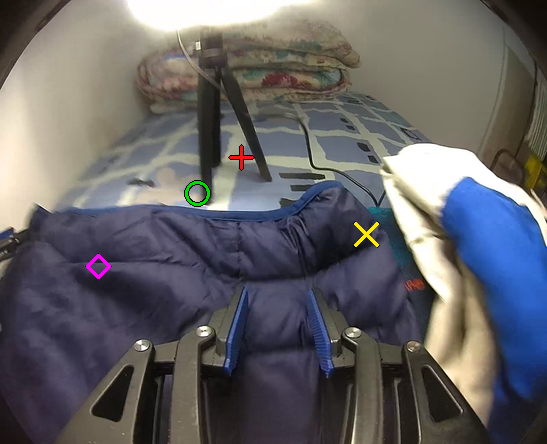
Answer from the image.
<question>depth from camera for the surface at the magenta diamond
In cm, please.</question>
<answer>It's 14.2 cm away.</answer>
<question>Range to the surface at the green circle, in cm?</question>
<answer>It's about 28.7 cm away.</answer>
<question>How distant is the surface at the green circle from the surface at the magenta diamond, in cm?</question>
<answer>It comes to 17.9 cm.</answer>
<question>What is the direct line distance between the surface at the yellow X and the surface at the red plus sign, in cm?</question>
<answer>The distance is about 28.1 cm.</answer>
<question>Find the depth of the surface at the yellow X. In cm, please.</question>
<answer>15.2 cm or so.</answer>
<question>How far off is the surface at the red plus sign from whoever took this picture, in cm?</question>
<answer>Approximately 35.7 cm.</answer>
